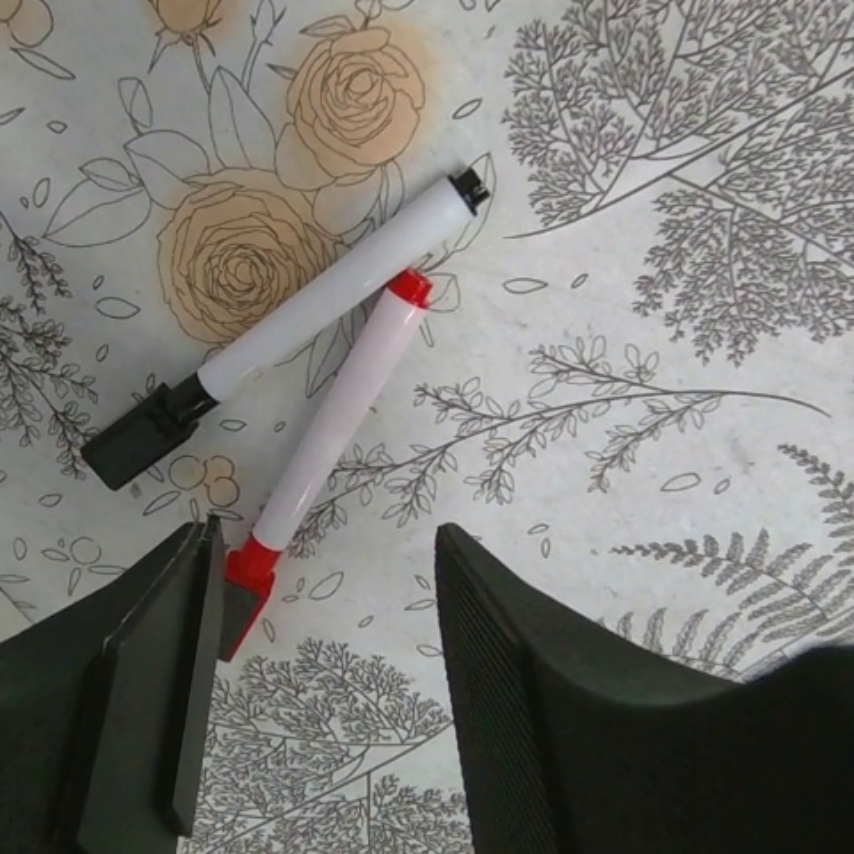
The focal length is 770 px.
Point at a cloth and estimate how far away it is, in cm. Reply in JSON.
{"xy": [733, 401], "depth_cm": 16.7}
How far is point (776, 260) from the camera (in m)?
0.155
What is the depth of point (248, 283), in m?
0.167
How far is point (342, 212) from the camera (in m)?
0.160
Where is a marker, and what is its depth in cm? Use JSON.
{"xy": [152, 431], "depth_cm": 16.9}
